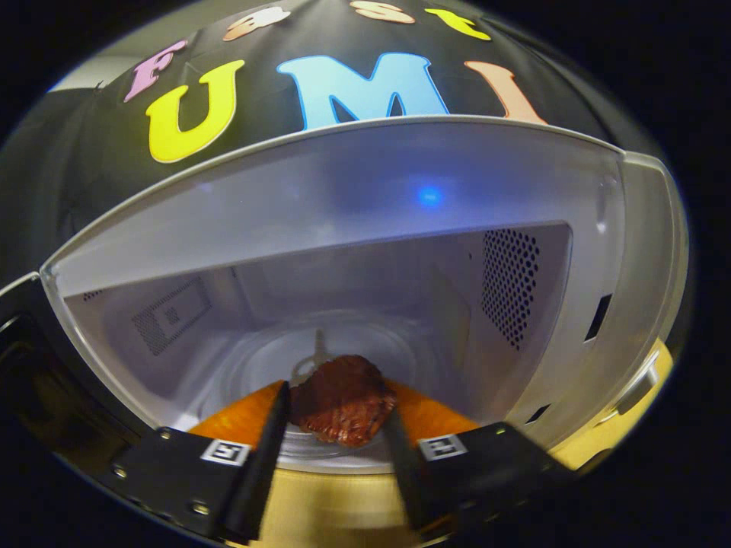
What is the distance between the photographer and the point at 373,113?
0.385 m

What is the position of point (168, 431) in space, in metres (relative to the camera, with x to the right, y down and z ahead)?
(-0.071, 0.069, 0.052)

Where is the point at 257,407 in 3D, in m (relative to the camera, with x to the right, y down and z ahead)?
(-0.052, 0.078, 0.100)

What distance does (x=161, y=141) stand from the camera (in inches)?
14.31

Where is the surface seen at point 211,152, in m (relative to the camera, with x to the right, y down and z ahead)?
(-0.310, -0.302, 0.392)

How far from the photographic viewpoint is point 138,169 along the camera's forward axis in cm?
37.4

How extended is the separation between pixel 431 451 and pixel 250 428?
2.92 inches

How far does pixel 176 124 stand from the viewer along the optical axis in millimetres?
355

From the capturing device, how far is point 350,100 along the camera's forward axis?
374 millimetres

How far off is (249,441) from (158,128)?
743 millimetres

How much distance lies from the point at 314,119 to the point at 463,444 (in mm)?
539

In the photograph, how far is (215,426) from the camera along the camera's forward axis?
0.073 metres

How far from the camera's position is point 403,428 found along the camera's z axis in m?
0.084

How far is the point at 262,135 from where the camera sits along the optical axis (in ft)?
1.285

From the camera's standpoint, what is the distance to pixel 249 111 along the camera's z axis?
1.214ft
